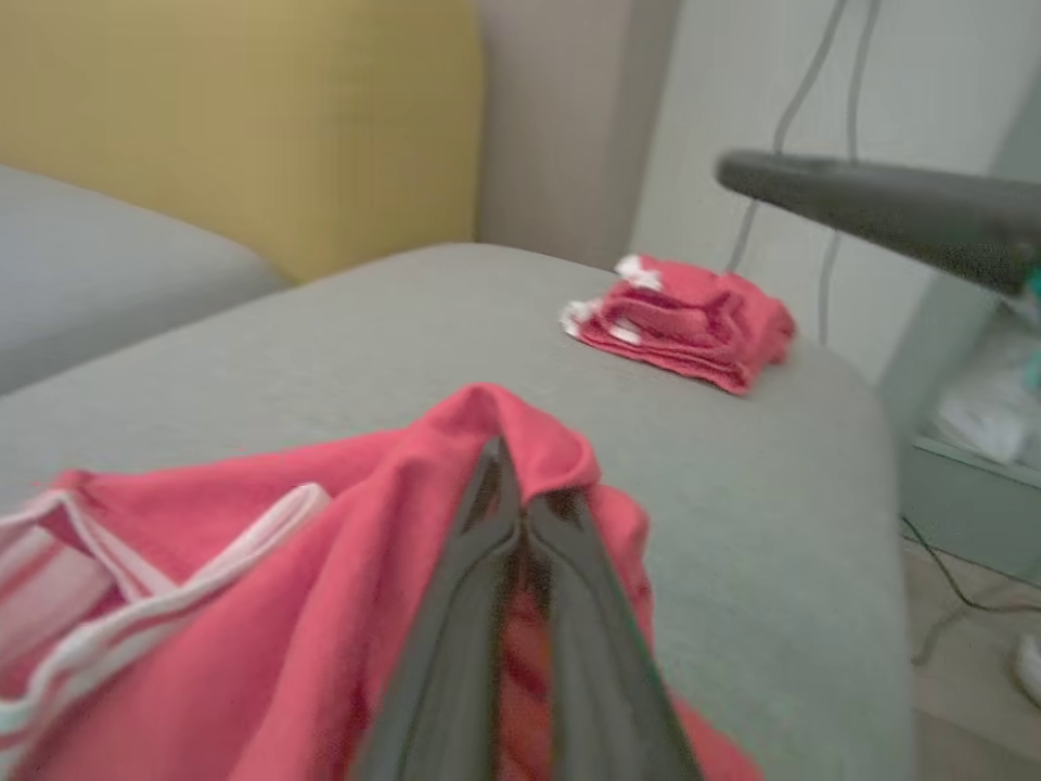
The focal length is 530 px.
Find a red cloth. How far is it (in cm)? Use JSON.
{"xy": [683, 318], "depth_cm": 38.6}
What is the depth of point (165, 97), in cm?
59.8
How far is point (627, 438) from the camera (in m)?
0.308
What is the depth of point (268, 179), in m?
0.596
